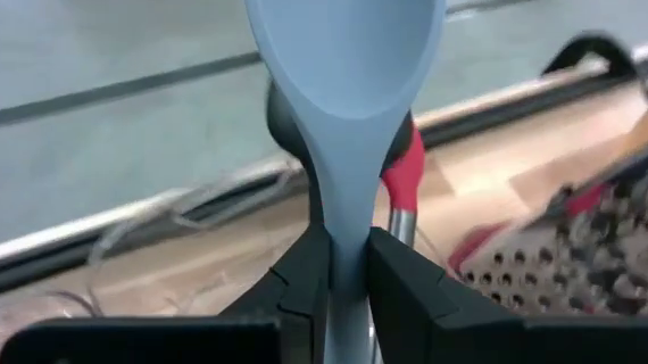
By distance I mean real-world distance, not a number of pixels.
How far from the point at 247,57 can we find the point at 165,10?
20.91 inches

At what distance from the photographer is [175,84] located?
157.1 cm

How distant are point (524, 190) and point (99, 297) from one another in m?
0.36

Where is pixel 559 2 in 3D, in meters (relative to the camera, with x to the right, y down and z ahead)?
(1.338, -1.017, 2.098)

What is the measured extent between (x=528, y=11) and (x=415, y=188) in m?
2.31

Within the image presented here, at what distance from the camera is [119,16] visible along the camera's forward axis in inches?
68.70

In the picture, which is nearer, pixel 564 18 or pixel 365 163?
pixel 365 163

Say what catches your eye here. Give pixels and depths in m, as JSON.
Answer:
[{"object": "grey-blue spoon", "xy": [342, 36], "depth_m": 0.090}]

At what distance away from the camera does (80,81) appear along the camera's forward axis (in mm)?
1522

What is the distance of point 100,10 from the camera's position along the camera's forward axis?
175.6 cm

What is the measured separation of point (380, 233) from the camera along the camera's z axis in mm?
99

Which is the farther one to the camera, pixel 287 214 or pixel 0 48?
pixel 0 48

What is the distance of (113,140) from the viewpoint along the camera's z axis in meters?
1.41

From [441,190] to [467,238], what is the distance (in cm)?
4.8

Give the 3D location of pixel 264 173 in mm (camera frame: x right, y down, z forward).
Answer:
(-51, -7, 310)

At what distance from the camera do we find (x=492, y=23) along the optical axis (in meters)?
1.96

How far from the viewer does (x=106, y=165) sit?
1.35 meters

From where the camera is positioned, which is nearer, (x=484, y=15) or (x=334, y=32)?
(x=334, y=32)
